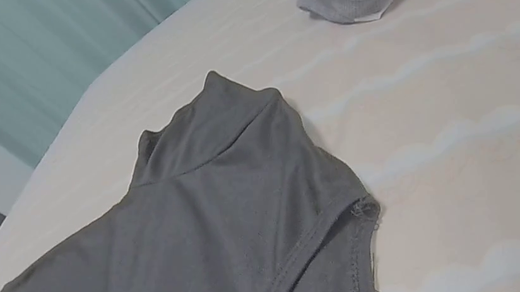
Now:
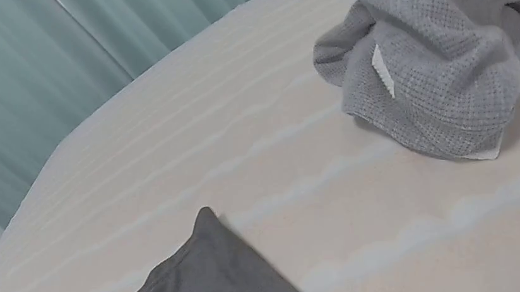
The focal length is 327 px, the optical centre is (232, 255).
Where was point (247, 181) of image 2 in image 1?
[240, 58]
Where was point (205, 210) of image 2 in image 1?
[211, 72]
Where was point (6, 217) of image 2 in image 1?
[40, 153]
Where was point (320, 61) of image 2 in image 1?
out of view
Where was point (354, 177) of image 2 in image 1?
[300, 41]
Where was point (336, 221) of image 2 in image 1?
[285, 62]
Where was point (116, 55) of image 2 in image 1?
[145, 2]
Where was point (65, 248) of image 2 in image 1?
[108, 136]
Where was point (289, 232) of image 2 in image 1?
[260, 73]
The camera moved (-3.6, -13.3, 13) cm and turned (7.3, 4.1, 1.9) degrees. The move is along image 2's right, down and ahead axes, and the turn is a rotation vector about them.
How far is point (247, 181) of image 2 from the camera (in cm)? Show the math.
In image 1: (240, 58)
Lens distortion: too large to triangulate
Depth ≈ 26.3 cm
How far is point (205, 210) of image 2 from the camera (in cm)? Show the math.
In image 1: (211, 72)
Lens distortion: too large to triangulate
Depth ≈ 23.9 cm
